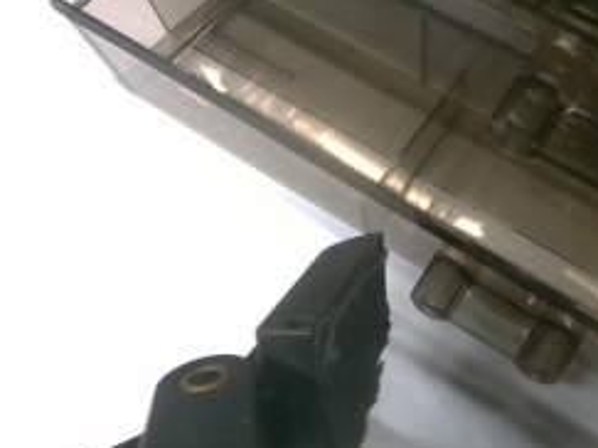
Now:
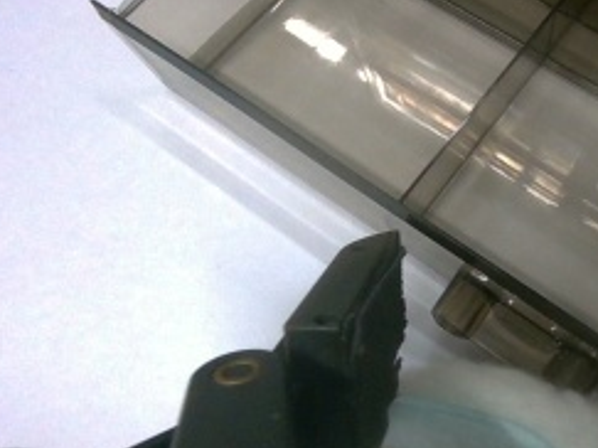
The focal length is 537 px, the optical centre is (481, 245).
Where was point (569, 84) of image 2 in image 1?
[450, 198]
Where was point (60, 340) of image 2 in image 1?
out of view
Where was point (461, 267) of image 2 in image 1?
on the gripper
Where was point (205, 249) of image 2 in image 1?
[35, 416]
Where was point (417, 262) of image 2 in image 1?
hidden
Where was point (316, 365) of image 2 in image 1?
on the gripper
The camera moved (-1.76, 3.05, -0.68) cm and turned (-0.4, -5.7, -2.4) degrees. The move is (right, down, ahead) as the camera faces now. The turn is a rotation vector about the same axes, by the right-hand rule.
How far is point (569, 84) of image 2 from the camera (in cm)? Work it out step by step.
Same point in image 1: (450, 198)
Lens distortion: small
With the camera's turn undone = (450, 198) rotated by (0.4, 5.7, 2.4) degrees = (506, 194)
Parallax in y = 194 - 84 = 110 px
Pixels from centre = 194 - 245 = -51 px
Depth = (focal length · move down - pixels from centre · move ahead) / parallax = (537 · 3.05 - (-51) · (-0.68)) / 110 = (1637.85 - 34.68) / 110 = 1603.17 / 110 = 14.6 cm
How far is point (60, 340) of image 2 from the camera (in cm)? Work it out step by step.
Same point in image 1: out of view, so can't triangulate
Estimated depth ≈ 12.0 cm
